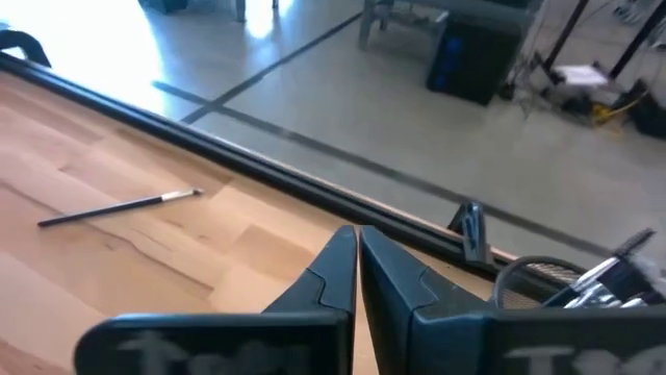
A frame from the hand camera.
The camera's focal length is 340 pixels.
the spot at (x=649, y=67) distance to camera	282 centimeters.
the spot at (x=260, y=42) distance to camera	273 centimeters.
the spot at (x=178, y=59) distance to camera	237 centimeters.
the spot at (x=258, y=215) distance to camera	33 centimeters.
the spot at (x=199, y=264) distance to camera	29 centimeters.
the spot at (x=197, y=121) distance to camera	186 centimeters.
